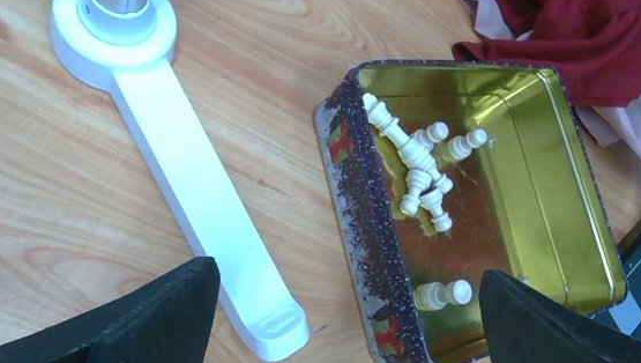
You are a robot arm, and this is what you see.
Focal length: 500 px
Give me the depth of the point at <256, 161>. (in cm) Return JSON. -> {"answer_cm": 29.2}
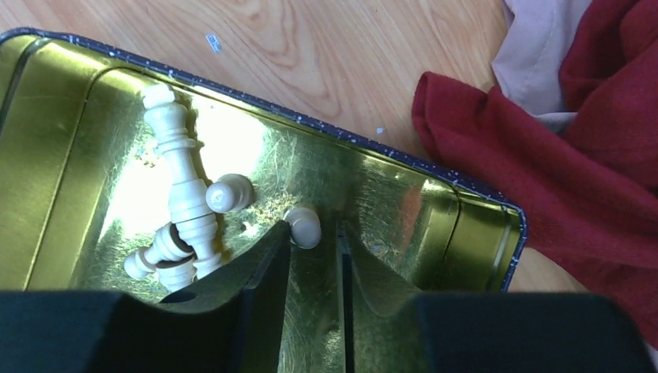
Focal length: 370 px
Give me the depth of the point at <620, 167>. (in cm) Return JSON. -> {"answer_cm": 11.9}
